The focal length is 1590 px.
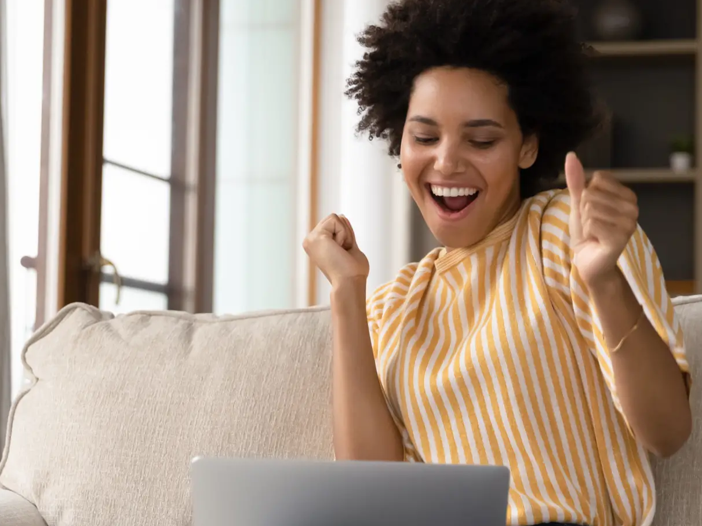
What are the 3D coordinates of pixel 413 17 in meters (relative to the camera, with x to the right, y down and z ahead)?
(0.08, -0.30, 1.97)

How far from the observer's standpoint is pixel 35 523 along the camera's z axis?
1956 mm

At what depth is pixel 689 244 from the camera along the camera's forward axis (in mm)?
5269

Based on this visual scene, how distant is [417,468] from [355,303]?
19.8 inches

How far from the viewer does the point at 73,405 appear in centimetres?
206

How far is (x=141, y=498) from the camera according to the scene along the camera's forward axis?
1.95 m

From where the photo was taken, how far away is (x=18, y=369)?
10.8ft

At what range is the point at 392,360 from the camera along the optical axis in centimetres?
188

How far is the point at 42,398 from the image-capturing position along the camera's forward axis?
2103 mm

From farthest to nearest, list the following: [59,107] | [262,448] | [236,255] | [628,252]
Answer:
[236,255] > [59,107] > [262,448] > [628,252]

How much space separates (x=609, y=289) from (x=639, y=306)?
72 mm

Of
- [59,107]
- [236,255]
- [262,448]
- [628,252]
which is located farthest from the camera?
[236,255]

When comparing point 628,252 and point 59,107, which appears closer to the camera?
point 628,252

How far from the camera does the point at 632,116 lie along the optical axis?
5341mm

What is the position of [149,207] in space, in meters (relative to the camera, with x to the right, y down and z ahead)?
(-0.49, -0.14, 3.88)

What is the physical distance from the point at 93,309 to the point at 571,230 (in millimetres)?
766

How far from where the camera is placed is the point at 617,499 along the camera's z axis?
172 cm

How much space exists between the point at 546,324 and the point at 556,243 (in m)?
0.10

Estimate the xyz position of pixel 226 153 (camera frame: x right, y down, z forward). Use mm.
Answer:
(-340, -301, 4349)

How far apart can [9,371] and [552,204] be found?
1.45 m

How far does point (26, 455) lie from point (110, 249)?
1632mm

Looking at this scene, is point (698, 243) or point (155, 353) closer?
point (155, 353)

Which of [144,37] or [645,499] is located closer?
[645,499]
